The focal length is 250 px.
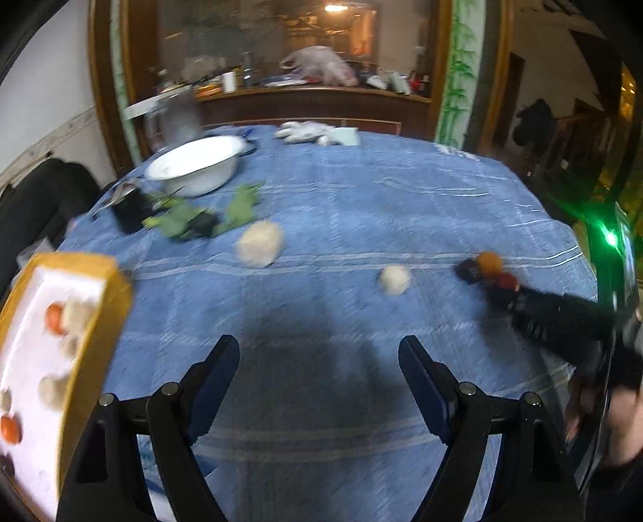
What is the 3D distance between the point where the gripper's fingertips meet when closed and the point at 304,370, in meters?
0.036

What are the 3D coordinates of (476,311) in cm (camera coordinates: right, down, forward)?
(13.6, 3.4, 18.2)

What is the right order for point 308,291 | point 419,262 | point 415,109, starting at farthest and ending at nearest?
point 415,109 → point 419,262 → point 308,291

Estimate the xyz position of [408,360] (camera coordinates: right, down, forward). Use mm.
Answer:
(38, 38, 96)

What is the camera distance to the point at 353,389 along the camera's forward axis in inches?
5.62

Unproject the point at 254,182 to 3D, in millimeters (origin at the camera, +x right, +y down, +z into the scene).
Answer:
(-86, -119, 307)

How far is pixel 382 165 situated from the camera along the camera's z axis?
34.8cm

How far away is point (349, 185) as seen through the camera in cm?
30.2

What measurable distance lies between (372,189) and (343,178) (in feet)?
0.144

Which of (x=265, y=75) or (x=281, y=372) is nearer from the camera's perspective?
(x=281, y=372)

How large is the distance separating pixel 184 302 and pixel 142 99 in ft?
3.323

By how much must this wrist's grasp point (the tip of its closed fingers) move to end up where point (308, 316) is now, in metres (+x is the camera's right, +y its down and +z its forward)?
(-0.008, -0.003, 0.047)

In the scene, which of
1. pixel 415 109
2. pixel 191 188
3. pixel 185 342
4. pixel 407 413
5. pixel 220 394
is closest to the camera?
pixel 220 394

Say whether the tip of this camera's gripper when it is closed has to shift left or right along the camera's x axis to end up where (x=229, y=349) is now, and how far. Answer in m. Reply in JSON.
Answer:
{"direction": "left", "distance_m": 0.038}

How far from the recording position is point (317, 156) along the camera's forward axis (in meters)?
0.358

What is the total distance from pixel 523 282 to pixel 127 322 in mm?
391

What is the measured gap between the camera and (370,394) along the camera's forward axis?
0.461 ft

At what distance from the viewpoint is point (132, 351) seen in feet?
0.481

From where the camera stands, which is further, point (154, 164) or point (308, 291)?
point (154, 164)

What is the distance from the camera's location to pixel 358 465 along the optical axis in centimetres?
11.0

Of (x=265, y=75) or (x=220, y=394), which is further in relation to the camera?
(x=265, y=75)

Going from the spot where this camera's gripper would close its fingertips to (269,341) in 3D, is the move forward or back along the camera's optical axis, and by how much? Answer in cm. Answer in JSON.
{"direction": "forward", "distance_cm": 3.2}

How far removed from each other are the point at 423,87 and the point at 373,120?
22.5cm

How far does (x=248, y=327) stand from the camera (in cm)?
17.0

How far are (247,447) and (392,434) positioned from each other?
87mm

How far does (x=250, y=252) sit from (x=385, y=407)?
0.508ft

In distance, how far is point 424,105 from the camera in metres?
0.610
